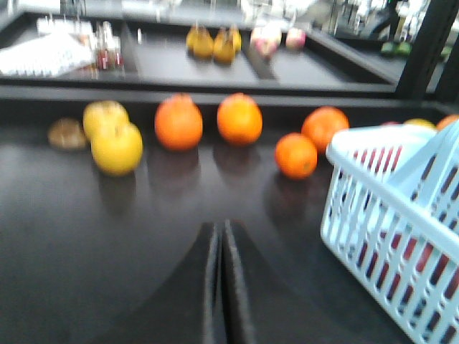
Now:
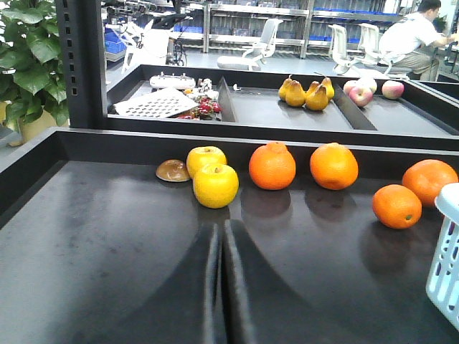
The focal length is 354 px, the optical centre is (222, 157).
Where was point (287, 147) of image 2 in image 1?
[194, 102]
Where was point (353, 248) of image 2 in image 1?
[258, 201]
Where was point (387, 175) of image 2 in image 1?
[287, 126]
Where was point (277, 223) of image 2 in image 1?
[186, 183]
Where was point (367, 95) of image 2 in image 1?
[272, 46]
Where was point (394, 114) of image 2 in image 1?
[296, 63]
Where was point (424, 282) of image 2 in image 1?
[318, 226]
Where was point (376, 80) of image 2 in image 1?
[281, 31]
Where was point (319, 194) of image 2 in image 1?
[226, 149]
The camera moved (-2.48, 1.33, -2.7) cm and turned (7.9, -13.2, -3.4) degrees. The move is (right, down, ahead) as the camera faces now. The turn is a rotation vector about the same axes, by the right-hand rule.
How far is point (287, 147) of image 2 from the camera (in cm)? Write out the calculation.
Same point in image 1: (194, 102)
Lens distortion: small
With the camera's turn undone = (194, 102) rotated by (-7.9, 13.2, 3.4) degrees = (278, 152)
Disparity in x = 278 - 287 = -9 px, too small to triangulate
Estimated depth ≈ 77.5 cm
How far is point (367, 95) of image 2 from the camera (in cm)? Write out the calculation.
Same point in image 1: (272, 46)
Lens distortion: small
With the camera's turn undone = (272, 46) rotated by (-7.9, 13.2, 3.4) degrees = (362, 98)
Disparity in x = 362 - 367 = -5 px, too small to triangulate
Estimated depth ≈ 129.9 cm
